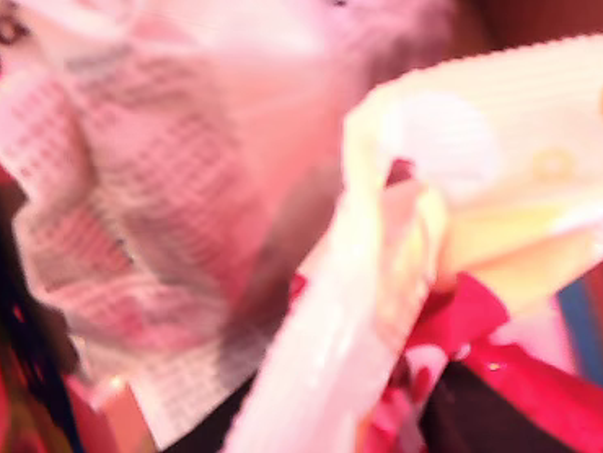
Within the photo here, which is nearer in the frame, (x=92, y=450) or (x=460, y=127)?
(x=460, y=127)

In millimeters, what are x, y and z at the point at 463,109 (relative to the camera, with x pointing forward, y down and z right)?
(90, -14, 20)

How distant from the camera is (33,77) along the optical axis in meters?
0.094

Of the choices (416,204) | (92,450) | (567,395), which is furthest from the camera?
(92,450)

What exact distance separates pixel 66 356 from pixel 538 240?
4.50 inches

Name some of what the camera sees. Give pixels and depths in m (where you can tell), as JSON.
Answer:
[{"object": "white crinkly packet", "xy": [212, 127]}, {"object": "pale dotted packet", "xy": [488, 176], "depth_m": 0.094}]

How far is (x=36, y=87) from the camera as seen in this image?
9.5 cm

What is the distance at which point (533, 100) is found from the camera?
3.70 inches

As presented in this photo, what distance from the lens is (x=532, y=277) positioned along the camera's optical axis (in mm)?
104

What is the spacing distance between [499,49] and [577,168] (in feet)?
0.360

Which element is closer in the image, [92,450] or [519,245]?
[519,245]

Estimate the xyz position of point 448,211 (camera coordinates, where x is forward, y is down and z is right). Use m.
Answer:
(0.094, -0.002, 0.019)

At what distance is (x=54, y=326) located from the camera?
172 mm

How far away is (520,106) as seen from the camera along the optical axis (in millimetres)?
93

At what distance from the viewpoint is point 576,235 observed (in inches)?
4.11

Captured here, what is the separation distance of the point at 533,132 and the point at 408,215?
0.021m

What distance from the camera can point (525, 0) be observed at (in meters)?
0.178

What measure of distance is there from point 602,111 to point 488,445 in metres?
0.046
